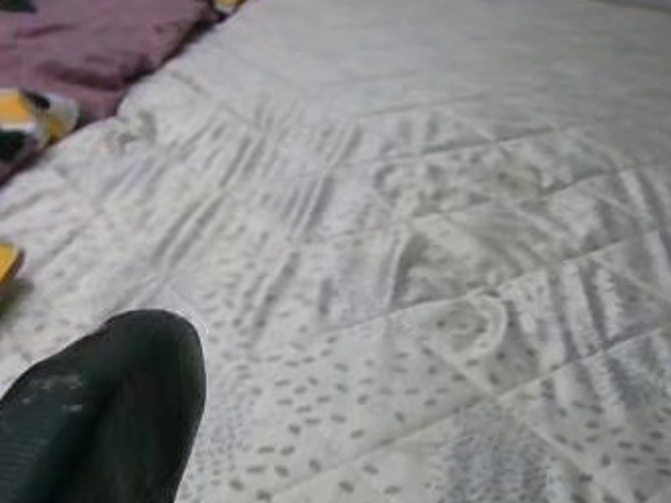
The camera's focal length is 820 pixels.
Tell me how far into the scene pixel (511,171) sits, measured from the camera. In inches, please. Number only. 28.8
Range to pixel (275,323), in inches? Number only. 19.5
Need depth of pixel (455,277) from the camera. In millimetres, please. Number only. 559
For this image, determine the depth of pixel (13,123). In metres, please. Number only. 0.649
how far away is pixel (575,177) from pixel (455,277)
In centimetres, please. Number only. 24.0
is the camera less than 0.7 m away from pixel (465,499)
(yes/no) yes
